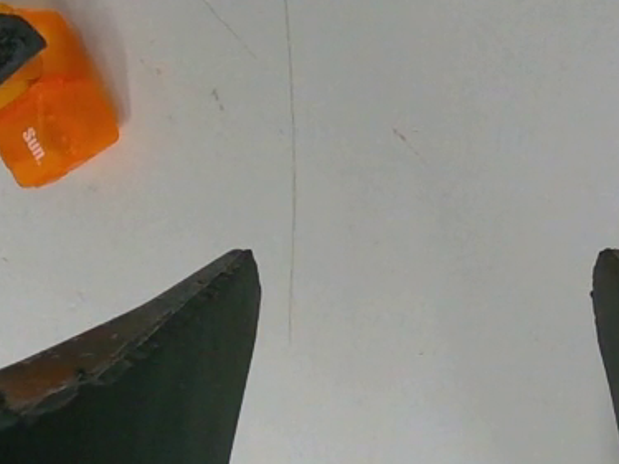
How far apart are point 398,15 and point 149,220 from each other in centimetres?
12.8

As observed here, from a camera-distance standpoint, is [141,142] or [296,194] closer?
[296,194]

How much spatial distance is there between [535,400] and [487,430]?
0.022 meters

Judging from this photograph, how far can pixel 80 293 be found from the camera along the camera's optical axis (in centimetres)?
31.4

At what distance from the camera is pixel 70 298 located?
0.317 metres

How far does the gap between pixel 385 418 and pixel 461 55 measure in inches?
5.35

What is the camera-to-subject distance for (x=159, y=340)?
0.331ft

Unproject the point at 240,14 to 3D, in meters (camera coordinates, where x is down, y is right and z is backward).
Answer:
(-0.077, -0.024, -0.254)

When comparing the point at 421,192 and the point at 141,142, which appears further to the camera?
the point at 141,142

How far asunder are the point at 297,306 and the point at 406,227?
0.178 ft

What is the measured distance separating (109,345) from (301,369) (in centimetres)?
18.5

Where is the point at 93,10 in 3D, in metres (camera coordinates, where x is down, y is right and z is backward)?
(-0.084, -0.080, -0.279)

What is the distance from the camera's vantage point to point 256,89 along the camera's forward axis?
25.9 cm

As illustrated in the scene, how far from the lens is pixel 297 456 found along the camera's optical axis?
28.9cm

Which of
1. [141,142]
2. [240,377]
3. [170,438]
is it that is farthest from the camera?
[141,142]

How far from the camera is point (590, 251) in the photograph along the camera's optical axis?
222 millimetres

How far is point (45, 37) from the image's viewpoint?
272 mm

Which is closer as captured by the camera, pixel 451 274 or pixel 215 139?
pixel 451 274

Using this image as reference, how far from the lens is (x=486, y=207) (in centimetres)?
23.3

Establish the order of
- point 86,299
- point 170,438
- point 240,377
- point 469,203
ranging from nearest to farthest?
point 170,438 < point 240,377 < point 469,203 < point 86,299

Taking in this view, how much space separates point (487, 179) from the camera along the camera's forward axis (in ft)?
0.757

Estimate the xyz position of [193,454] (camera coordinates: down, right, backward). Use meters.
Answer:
(0.034, -0.017, -0.116)

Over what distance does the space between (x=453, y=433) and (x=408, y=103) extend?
0.120 m
